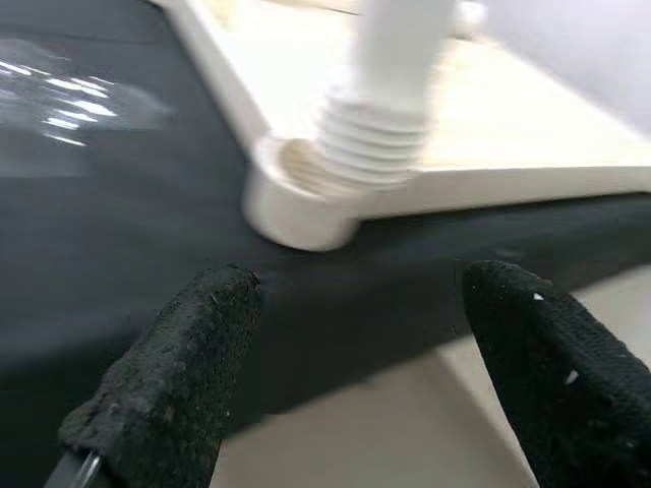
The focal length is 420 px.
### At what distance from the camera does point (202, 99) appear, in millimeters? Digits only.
269

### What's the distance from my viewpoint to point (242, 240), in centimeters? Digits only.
18.8

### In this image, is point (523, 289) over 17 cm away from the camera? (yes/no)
No.

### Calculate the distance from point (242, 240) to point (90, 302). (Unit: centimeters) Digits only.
6.6

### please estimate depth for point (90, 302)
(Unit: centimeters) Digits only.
14.5

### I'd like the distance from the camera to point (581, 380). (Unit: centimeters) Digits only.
6.0

